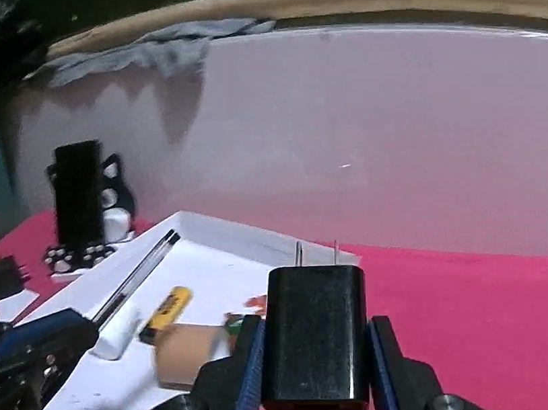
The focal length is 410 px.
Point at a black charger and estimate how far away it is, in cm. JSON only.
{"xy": [314, 333], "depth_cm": 11.0}
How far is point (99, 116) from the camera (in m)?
0.518
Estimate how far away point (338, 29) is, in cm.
39.4
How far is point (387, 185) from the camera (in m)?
0.452
